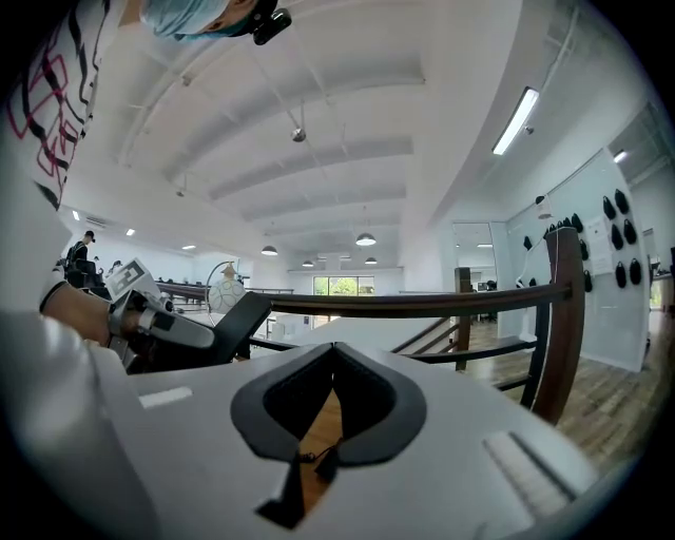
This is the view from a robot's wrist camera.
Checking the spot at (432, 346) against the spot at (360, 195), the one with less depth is the spot at (432, 346).
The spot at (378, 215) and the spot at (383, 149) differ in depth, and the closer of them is the spot at (383, 149).
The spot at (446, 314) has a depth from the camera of fifty centimetres.
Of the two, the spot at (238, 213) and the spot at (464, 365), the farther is the spot at (238, 213).
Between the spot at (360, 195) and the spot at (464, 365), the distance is four hundred thirty-one centimetres.
